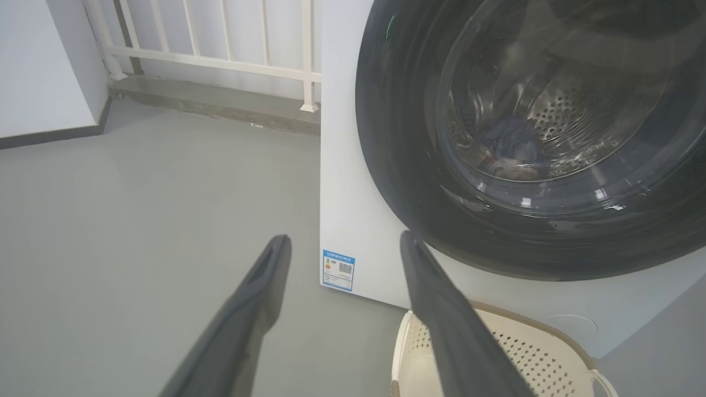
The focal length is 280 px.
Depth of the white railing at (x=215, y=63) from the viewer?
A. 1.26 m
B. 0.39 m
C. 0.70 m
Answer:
A.
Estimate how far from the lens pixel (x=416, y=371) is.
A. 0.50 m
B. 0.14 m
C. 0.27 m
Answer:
A.
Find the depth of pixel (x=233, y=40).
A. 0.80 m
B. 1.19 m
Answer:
B.
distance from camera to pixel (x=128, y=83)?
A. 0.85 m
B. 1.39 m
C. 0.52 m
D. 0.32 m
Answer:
B.
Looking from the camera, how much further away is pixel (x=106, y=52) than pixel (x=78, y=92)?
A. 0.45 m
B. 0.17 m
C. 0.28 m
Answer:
C.
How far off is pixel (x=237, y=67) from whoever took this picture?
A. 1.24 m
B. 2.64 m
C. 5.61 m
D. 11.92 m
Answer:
A.
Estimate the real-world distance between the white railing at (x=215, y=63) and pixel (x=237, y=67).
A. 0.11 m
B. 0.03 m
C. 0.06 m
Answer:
A.
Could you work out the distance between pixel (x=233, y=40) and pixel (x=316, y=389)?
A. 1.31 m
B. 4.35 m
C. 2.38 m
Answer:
A.
